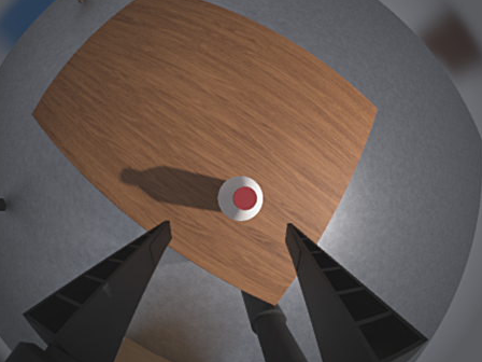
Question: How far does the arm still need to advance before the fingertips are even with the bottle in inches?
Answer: The fingertips would draw even with the bottle after a forward move of 3.7 inches.

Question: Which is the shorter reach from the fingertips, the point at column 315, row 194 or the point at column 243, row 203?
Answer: Of the point at column 315, row 194 and the point at column 243, row 203, the one with less distance to the fingertips is the point at column 243, row 203.

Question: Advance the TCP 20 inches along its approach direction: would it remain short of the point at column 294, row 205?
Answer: No

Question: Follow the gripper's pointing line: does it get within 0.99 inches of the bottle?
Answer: Yes

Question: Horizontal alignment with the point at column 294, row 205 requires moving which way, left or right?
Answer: Compared with the jaws, the point at column 294, row 205 is off to the right.

